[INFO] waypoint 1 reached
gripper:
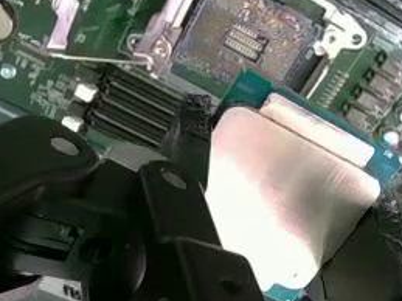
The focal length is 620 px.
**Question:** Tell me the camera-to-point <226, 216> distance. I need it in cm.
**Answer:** 15.0 centimeters.

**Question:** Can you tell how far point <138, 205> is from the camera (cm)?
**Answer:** 10.4 centimeters.

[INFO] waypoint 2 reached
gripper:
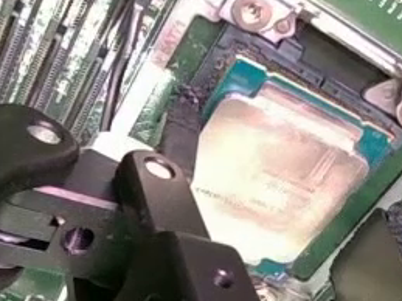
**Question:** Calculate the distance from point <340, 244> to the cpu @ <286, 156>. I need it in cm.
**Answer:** 3.7 centimeters.

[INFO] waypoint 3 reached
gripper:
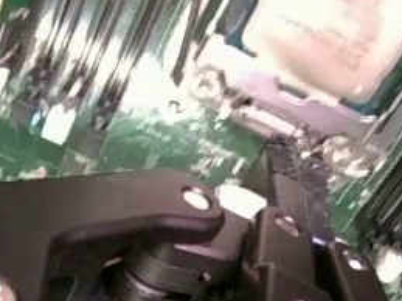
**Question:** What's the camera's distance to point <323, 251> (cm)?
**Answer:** 12.4 centimeters.

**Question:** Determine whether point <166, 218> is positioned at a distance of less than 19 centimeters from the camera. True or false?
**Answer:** True.

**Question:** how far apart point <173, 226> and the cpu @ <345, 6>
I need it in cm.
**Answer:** 9.6 centimeters.

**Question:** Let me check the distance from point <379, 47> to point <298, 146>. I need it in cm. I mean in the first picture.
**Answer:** 18.8 centimeters.

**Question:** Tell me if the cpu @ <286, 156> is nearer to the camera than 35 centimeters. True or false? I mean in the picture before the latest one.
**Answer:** True.

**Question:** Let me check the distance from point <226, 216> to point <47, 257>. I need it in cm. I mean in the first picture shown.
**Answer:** 5.7 centimeters.

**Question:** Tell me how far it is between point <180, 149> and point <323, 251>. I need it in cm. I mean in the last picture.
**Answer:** 8.7 centimeters.

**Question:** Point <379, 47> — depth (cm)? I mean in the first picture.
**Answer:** 31.0 centimeters.

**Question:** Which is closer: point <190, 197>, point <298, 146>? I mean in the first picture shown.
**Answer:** Point <190, 197>.

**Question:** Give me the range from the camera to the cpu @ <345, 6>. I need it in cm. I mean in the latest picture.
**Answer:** 17.2 centimeters.

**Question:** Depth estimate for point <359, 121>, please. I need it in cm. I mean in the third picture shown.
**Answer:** 19.0 centimeters.

